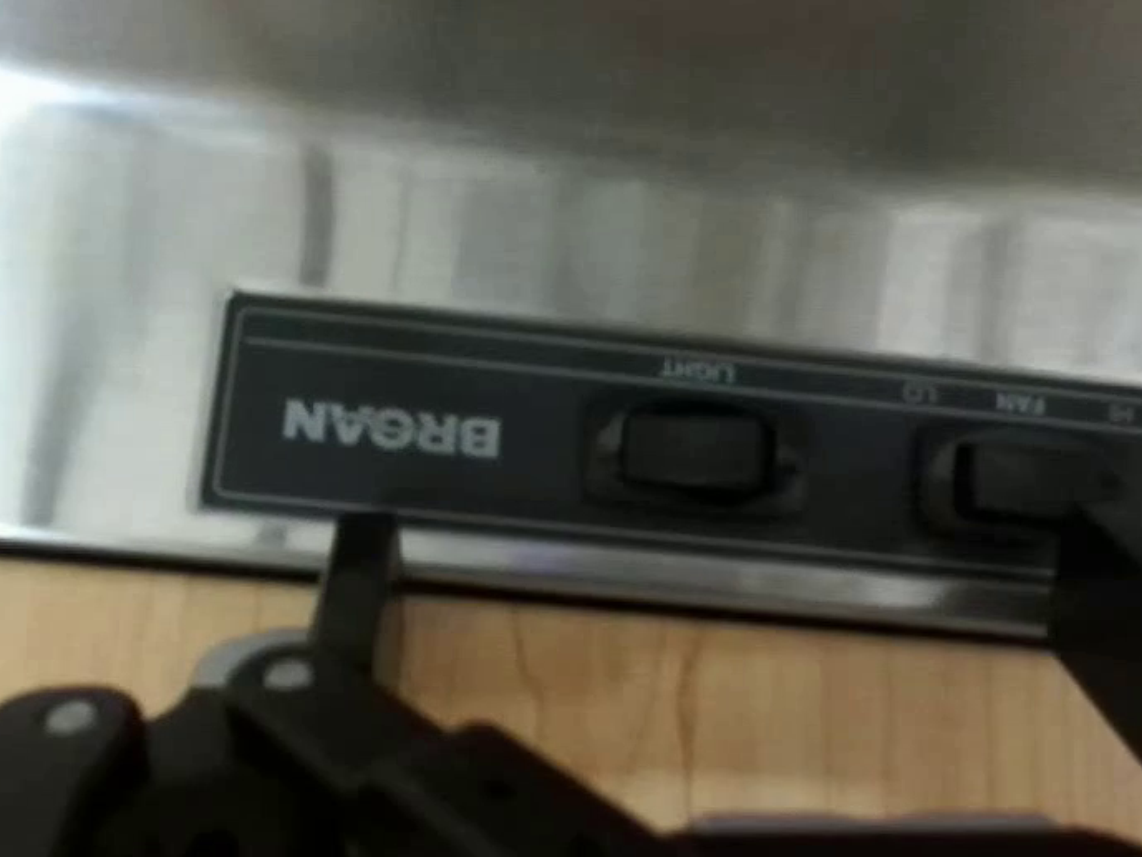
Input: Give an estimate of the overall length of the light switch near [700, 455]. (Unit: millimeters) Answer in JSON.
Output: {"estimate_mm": 21}
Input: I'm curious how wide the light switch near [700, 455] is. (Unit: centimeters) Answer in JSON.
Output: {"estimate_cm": 1.3}
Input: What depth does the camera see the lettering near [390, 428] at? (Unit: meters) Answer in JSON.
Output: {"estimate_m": 0.165}
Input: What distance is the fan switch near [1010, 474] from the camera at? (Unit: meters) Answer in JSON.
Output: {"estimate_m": 0.167}
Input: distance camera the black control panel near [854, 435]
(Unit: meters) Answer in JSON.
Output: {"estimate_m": 0.170}
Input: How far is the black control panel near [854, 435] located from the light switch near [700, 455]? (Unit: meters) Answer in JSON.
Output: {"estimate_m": 0.023}
